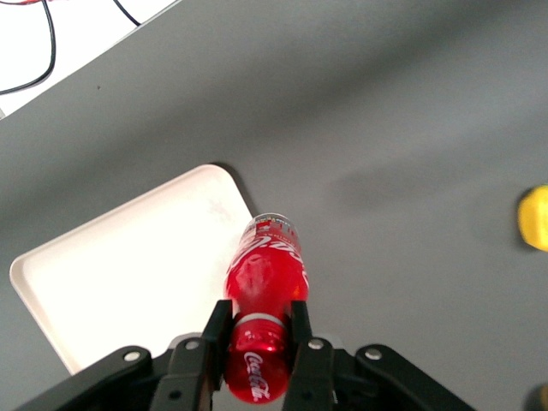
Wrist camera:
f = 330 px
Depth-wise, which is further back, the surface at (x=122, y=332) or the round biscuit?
I can't tell, because I don't see any round biscuit.
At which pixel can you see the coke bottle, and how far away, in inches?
(x=261, y=303), 5.7 inches
